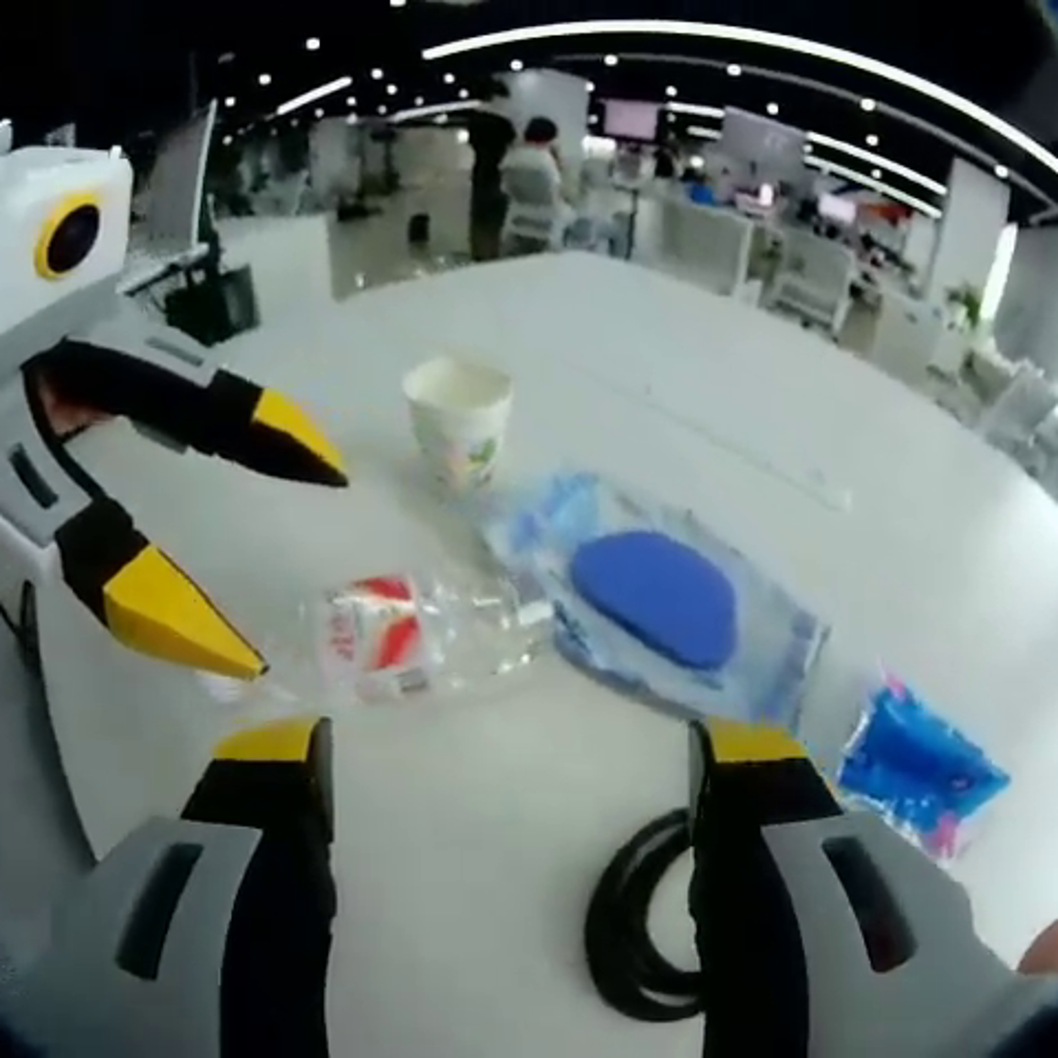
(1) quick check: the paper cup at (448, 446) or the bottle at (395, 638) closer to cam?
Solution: The bottle is in front.
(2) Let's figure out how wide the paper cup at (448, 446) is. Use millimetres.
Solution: roughly 60 mm
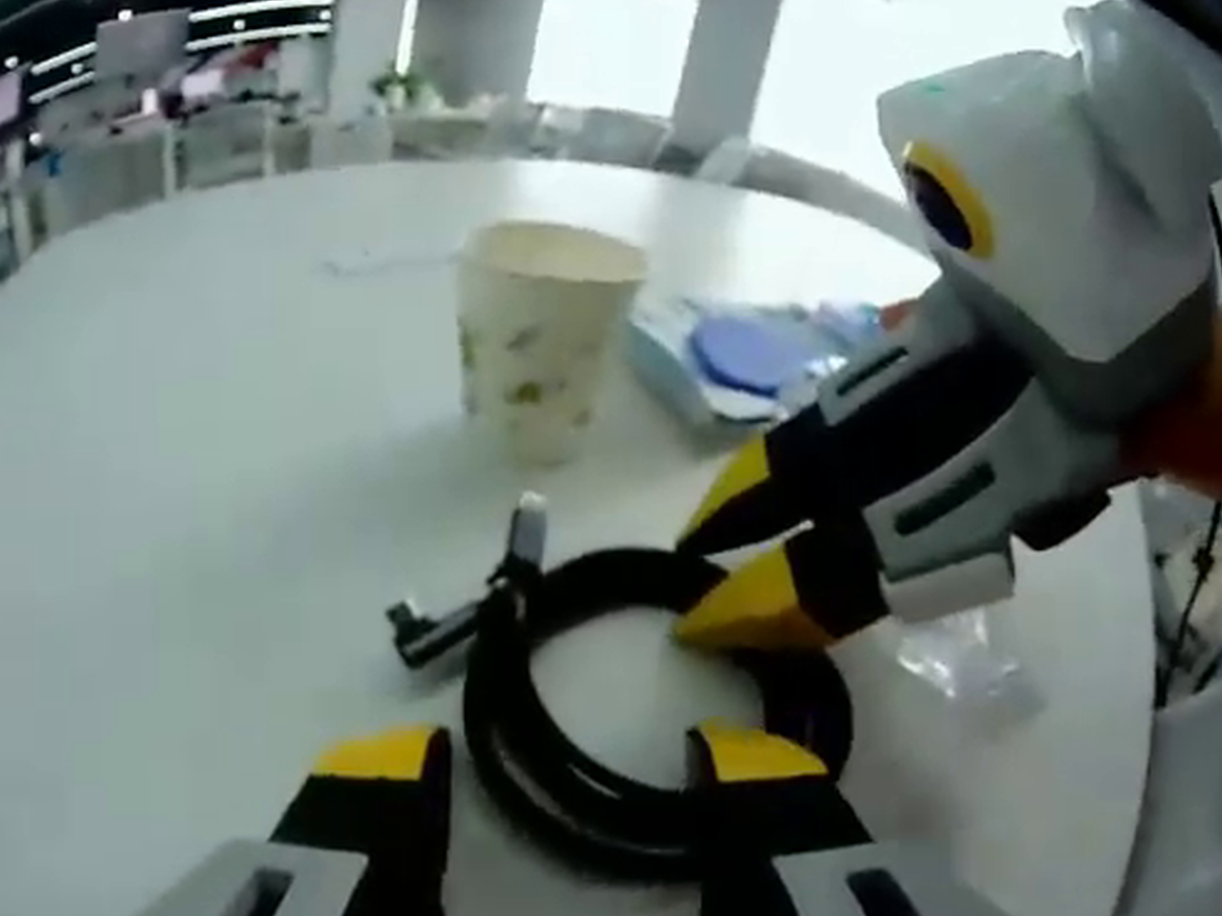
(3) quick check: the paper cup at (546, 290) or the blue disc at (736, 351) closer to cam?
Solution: The paper cup is in front.
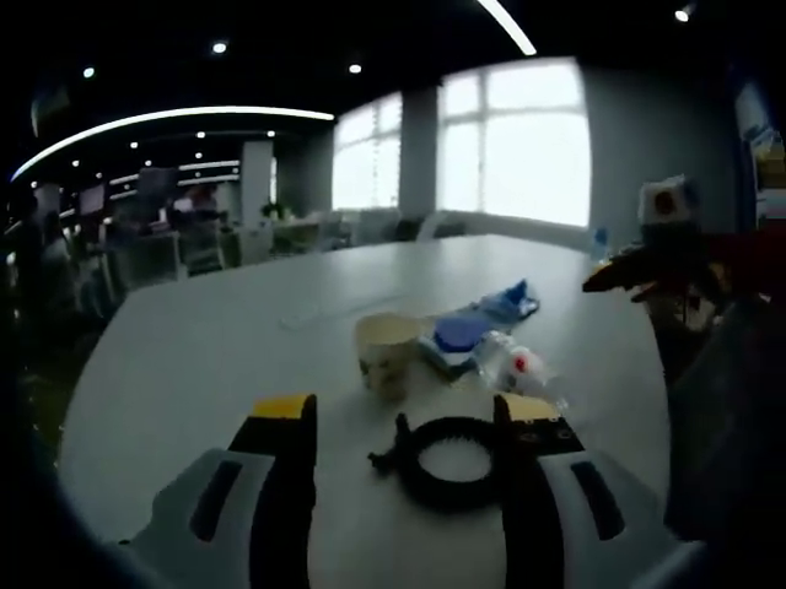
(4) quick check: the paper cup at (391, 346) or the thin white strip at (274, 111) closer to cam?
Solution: The paper cup is in front.
